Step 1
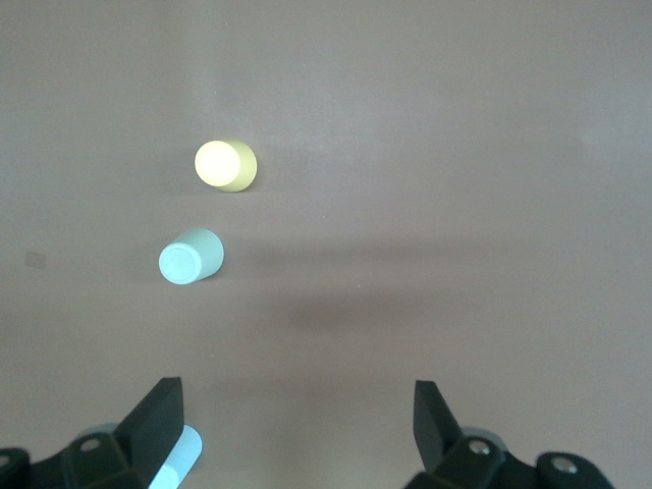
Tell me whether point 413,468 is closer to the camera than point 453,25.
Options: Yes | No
No
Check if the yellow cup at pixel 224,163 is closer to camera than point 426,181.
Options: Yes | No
Yes
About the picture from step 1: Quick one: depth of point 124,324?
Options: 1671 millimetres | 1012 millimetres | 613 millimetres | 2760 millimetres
613 millimetres
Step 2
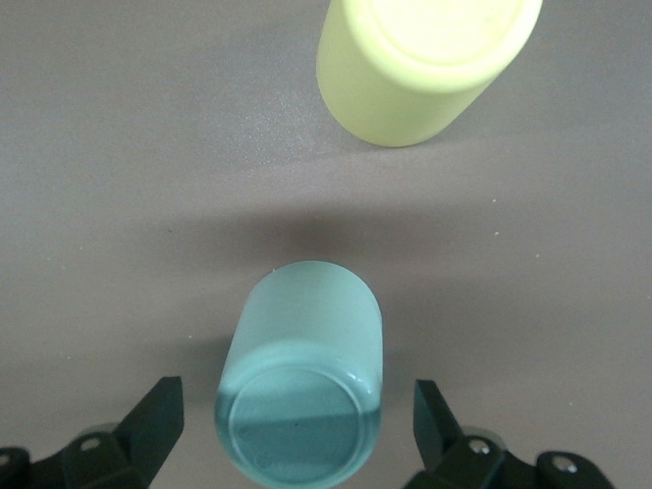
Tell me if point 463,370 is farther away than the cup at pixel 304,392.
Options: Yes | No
Yes
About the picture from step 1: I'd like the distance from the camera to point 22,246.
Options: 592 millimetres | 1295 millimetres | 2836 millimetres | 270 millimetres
592 millimetres
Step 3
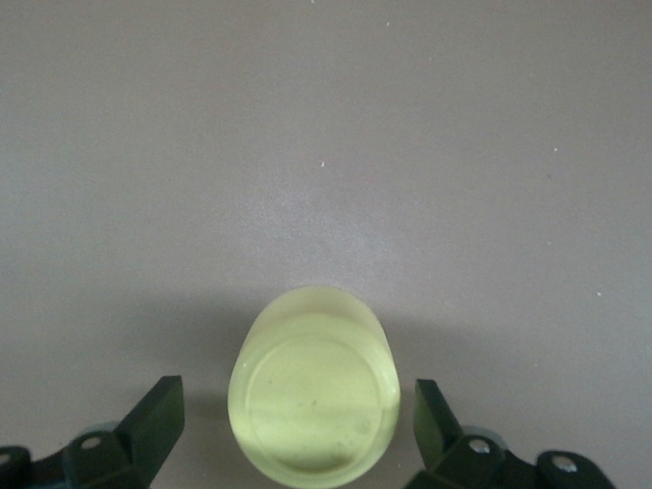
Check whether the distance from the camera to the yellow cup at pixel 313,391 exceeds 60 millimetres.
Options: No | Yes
Yes
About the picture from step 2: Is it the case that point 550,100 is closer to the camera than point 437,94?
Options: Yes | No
No
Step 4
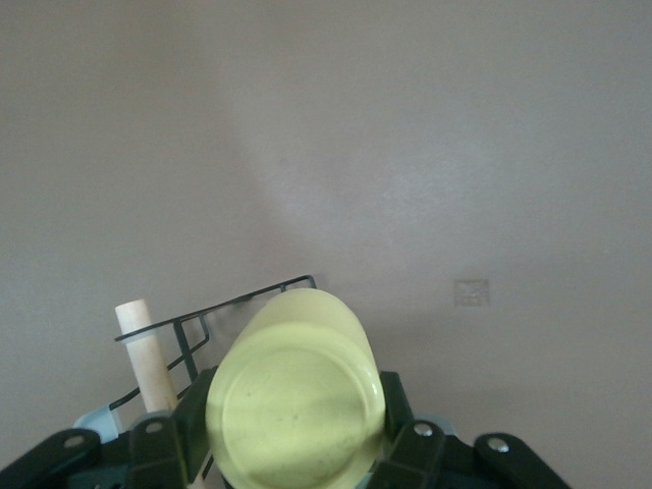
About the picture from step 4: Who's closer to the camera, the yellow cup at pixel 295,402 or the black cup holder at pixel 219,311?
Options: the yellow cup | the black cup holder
the yellow cup
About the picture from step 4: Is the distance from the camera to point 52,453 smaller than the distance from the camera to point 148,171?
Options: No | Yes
Yes
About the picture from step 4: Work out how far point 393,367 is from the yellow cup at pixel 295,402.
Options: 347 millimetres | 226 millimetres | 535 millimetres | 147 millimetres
226 millimetres
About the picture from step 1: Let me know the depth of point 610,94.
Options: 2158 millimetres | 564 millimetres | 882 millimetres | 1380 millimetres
564 millimetres
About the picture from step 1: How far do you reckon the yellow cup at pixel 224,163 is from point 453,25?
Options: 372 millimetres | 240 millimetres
372 millimetres
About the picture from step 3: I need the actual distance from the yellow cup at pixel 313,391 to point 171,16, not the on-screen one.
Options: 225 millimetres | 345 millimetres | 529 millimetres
225 millimetres
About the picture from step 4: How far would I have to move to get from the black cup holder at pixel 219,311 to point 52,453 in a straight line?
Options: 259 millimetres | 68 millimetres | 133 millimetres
259 millimetres
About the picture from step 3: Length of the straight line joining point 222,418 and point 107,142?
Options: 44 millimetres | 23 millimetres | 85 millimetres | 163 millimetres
163 millimetres
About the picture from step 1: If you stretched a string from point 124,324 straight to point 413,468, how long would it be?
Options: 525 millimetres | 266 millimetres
525 millimetres
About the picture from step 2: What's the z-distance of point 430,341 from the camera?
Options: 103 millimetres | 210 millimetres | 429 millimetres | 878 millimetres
210 millimetres
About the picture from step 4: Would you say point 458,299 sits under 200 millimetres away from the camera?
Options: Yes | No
No
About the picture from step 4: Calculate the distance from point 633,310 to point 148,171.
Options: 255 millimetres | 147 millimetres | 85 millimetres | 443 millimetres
443 millimetres
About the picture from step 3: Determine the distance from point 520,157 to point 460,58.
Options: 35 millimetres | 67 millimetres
67 millimetres
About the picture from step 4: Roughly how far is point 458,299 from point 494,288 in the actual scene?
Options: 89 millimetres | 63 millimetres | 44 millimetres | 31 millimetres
31 millimetres
